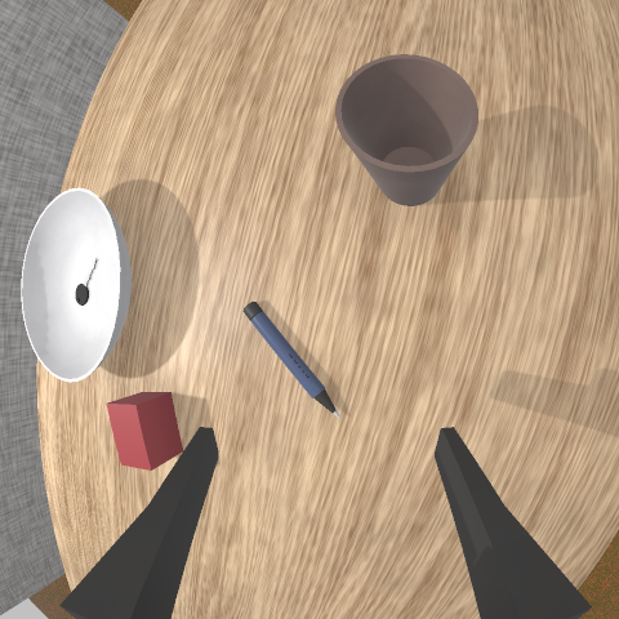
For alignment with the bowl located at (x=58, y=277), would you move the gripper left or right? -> left
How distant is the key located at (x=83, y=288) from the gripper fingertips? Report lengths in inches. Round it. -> 13 inches
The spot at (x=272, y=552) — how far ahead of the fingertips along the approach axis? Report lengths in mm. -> 63 millimetres
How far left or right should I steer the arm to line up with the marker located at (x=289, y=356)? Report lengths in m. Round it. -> 0.03 metres left
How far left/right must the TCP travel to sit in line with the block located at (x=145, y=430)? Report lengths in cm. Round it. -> 15 centimetres left
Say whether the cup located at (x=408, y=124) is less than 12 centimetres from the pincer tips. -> no
